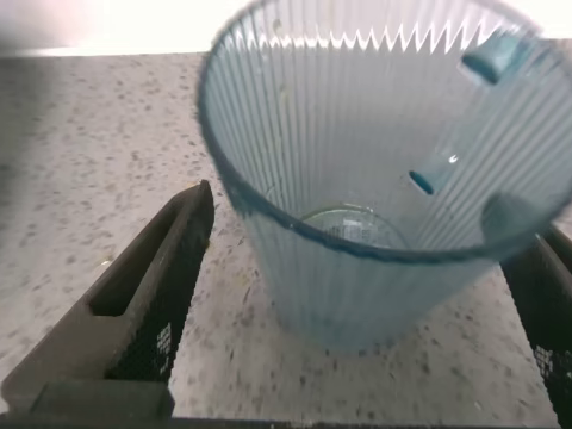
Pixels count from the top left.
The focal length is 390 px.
- sensor-to-pixel (227, 339) distance: 6.3 inches
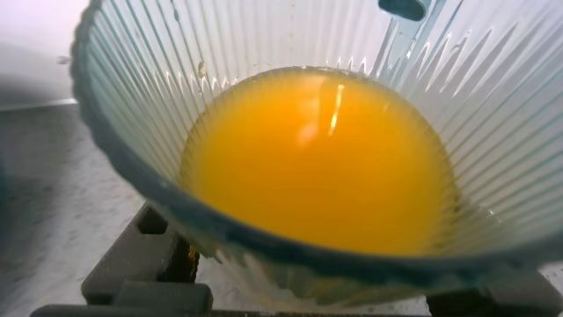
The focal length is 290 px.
- sensor-to-pixel (76, 246) distance: 6.8 inches
